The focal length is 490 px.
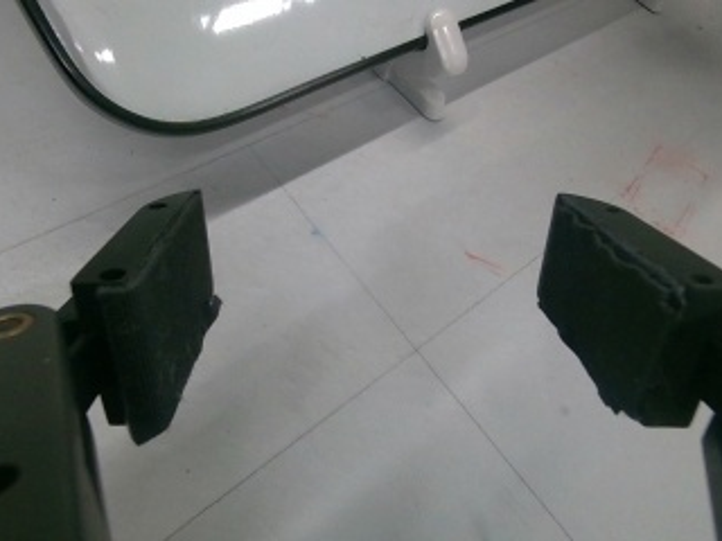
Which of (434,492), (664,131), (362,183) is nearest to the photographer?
(434,492)

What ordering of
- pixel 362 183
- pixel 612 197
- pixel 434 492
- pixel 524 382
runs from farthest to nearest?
pixel 612 197 > pixel 362 183 > pixel 524 382 > pixel 434 492

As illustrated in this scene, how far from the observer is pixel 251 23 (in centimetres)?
13.9

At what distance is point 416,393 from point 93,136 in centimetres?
13.6

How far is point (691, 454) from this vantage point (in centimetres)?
15.0

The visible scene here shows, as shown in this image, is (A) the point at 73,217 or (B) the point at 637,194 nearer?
(A) the point at 73,217

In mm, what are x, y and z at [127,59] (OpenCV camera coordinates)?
(-59, -54, 122)

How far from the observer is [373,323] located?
15.0 centimetres

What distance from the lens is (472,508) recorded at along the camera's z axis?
0.425 ft

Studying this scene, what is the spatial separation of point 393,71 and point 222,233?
9.9 cm

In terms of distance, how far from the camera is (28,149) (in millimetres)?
156

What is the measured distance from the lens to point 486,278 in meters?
0.17

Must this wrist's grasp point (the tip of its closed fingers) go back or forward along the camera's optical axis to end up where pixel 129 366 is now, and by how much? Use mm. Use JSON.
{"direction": "back", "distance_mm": 34}

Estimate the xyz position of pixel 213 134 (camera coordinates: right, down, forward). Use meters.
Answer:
(-0.053, -0.049, 0.174)

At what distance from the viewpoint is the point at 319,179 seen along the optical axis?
173 millimetres

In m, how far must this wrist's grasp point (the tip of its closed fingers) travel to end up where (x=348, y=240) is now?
0.06

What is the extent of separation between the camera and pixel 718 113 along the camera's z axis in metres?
0.24

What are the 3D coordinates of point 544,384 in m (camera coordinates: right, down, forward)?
(0.056, 0.035, 0.151)

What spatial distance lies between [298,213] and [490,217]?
70 mm

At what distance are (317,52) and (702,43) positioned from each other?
23.4 cm

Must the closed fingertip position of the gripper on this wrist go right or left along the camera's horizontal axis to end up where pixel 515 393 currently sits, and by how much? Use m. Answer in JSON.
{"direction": "right", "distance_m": 0.045}

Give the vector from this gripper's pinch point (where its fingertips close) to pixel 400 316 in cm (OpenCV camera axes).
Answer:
(1.0, 1.9, 4.5)

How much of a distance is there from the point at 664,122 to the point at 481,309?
0.473 ft

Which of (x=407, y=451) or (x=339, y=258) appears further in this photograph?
(x=339, y=258)

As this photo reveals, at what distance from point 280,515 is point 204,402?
35 mm

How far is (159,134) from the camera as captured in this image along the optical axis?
0.427ft
